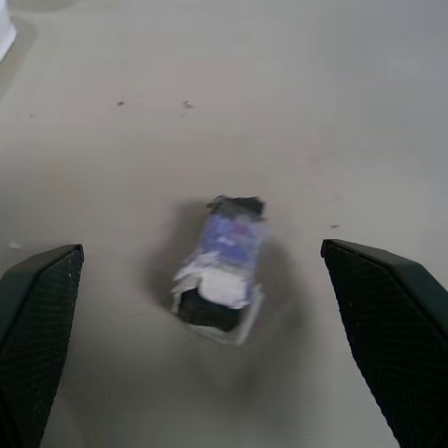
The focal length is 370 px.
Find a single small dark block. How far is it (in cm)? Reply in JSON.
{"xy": [220, 266], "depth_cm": 9.1}
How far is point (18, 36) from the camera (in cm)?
16.0
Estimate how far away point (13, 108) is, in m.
0.137
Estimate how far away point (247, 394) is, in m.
0.095
